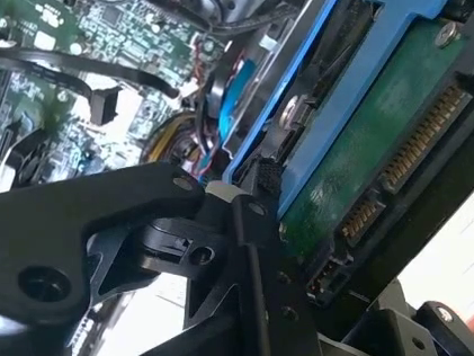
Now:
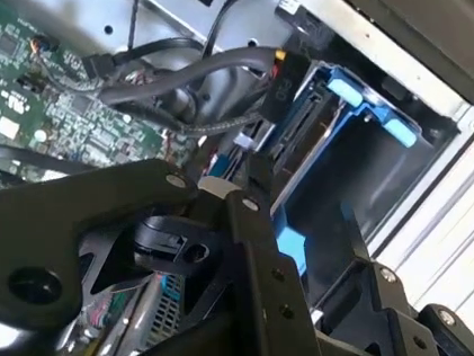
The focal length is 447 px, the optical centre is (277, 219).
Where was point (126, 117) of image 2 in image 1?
[155, 27]
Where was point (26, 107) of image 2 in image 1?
[60, 21]
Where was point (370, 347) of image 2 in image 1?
on the gripper
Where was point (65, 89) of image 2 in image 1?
[96, 0]
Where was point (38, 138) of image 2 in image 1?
[74, 51]
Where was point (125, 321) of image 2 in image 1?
hidden
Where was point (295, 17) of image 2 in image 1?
out of view
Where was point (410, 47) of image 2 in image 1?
out of view
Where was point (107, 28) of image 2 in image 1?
out of view
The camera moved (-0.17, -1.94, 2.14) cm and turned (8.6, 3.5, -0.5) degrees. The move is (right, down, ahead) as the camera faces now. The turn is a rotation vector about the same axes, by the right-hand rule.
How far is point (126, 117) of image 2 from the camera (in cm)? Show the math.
In image 1: (155, 27)
Lens distortion: small
With the camera's turn undone = (155, 27) rotated by (-8.6, -3.5, 0.5) degrees = (134, 98)
Parallax in y = 98 - 117 = -19 px
Pixels from centre = 98 - 219 = -121 px
Depth = (focal length × move down - pixels from centre × move ahead) / parallax = (447 × (-1.94) - (-121) × 2.14) / (-19) = (-867.18 - (-258.94)) / (-19) = -608.24 / (-19) = 32.0 cm
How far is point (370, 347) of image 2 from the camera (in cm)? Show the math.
In image 1: it moves with the camera, so can't triangulate
Depth ≈ 10.2 cm
